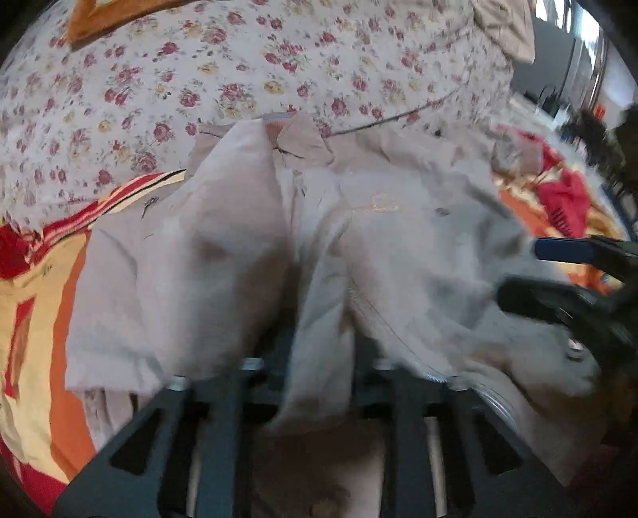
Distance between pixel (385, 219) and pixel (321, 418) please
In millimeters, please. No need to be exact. 178 mm
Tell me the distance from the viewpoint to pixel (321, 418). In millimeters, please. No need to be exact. 81 mm
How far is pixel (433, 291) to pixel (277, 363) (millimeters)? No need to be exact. 121 mm
